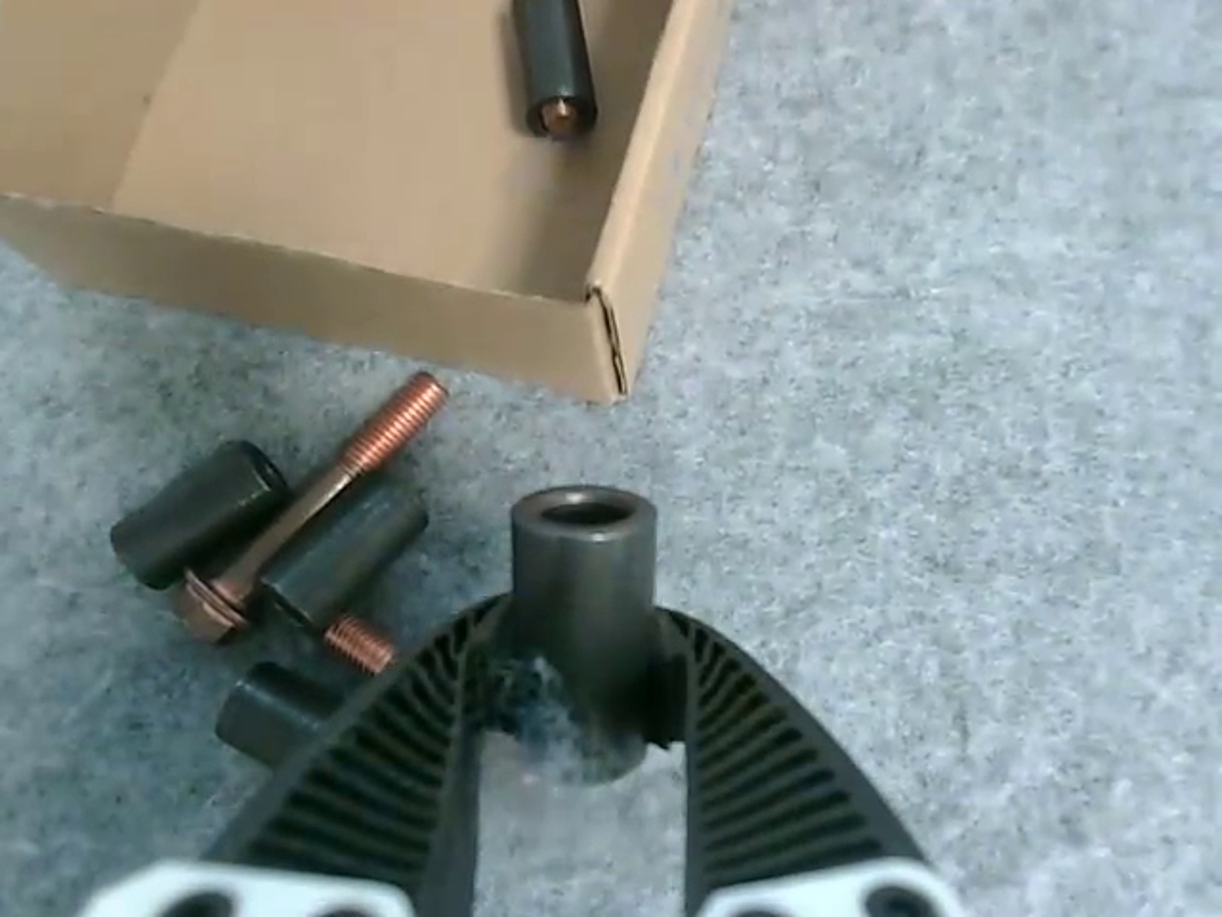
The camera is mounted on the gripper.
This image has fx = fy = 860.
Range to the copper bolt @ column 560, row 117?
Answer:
As far as I can tell, the copper bolt @ column 560, row 117 is 8.3 inches from the camera.
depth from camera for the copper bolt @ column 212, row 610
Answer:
The copper bolt @ column 212, row 610 has a depth from the camera of 7.1 inches.
